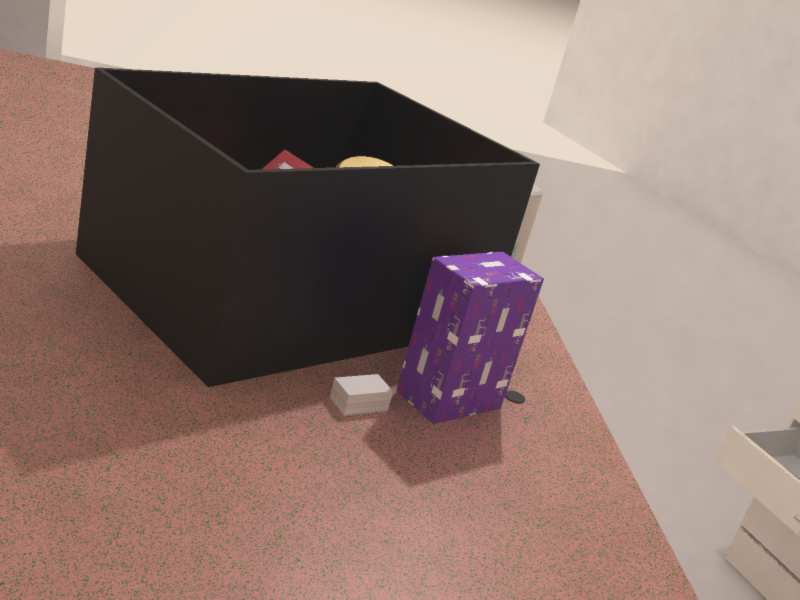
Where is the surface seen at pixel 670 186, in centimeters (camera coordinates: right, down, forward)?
(161.0, -67.5, 563.9)

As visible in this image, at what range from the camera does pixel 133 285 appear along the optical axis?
99.9cm

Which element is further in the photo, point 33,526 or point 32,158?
point 32,158

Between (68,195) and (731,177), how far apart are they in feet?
15.158

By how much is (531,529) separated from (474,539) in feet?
0.201

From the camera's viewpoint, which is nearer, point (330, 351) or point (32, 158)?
point (330, 351)

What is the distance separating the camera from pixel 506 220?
3.595 feet

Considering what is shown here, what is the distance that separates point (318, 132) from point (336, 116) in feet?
0.108

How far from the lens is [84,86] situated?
1699 mm

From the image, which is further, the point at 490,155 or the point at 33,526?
the point at 490,155

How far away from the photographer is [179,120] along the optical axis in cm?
109.6

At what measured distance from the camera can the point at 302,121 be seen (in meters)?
1.214

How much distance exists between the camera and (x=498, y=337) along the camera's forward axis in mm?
944

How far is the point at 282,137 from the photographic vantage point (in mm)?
1205

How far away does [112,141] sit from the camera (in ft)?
3.268

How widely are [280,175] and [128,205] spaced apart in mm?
225

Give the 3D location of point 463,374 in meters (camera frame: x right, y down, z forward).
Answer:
(0.063, 0.074, 0.938)

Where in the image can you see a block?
[361, 394]
